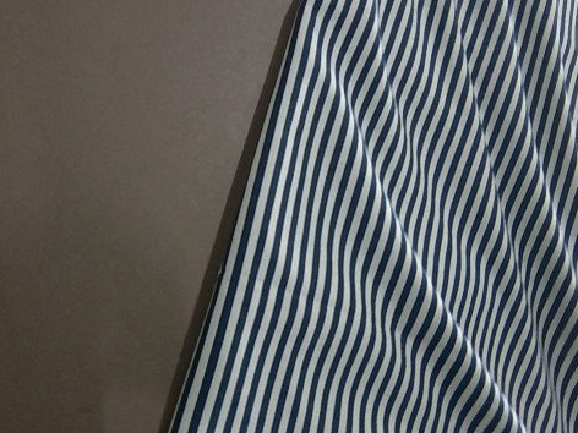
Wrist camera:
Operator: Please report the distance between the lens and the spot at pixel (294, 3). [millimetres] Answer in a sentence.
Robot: The spot at pixel (294, 3) lies at roughly 244 millimetres from the camera.
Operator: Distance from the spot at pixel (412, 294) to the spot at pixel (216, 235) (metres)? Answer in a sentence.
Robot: The straight-line distance between the spot at pixel (216, 235) and the spot at pixel (412, 294) is 0.091 metres.
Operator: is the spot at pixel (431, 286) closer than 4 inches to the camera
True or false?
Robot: False.
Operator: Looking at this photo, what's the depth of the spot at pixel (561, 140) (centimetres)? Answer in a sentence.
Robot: From the viewpoint of this photo, the spot at pixel (561, 140) is 30.4 centimetres away.
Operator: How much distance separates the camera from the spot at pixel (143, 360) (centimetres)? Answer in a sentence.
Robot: The camera is separated from the spot at pixel (143, 360) by 19.3 centimetres.
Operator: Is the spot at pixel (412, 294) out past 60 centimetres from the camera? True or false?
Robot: False.
